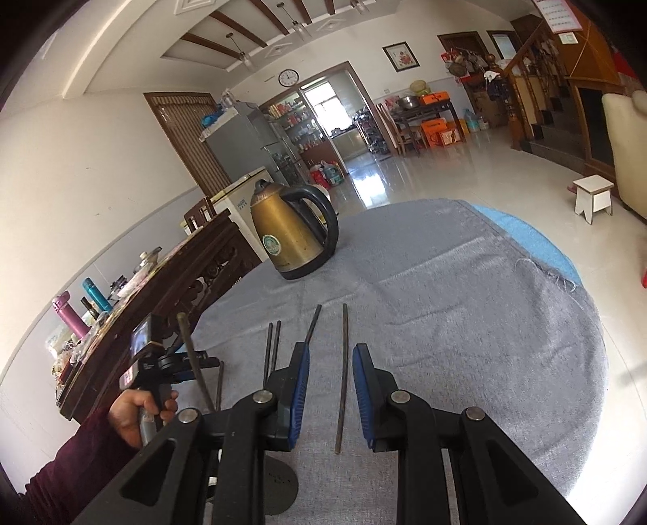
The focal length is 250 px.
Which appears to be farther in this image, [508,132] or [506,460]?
[508,132]

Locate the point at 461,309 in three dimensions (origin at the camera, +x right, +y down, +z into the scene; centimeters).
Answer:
(17.2, 3.2, 28.8)

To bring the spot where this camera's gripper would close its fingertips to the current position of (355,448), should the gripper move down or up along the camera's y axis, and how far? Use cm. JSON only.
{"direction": "down", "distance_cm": 13.5}

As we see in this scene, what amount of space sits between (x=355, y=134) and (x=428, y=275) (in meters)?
4.79

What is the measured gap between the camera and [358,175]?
3.85 meters

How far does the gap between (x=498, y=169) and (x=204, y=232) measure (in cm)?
252.1

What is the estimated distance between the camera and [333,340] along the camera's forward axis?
14.33 inches

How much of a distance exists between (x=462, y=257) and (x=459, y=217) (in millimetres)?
137

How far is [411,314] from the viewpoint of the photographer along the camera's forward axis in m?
0.33

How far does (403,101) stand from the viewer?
2839mm

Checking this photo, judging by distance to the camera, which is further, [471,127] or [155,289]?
[471,127]

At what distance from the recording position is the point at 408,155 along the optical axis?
3579 millimetres

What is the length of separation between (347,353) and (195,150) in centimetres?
306.2

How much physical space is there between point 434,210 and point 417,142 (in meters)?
3.91

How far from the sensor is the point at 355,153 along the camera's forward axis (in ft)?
14.48

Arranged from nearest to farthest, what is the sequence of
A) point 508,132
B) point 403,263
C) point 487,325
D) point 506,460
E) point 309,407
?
point 506,460, point 487,325, point 309,407, point 403,263, point 508,132

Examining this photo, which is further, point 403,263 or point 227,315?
point 227,315

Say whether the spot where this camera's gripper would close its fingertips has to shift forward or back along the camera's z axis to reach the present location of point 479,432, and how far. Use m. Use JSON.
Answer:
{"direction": "back", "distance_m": 0.068}

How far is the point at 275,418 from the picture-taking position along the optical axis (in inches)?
2.76

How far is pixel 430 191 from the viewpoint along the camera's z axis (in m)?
2.09

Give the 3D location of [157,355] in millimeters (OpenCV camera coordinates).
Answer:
(-240, 101, 279)

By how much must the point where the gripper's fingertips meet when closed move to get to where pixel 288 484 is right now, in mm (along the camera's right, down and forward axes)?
(-42, 170, 64)

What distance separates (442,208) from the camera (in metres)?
0.51

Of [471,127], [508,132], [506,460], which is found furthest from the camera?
[471,127]

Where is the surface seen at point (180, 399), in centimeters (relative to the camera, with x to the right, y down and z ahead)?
(-31.3, 24.4, 42.0)

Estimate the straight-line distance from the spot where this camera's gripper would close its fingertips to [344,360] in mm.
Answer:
204

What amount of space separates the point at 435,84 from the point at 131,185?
4707mm
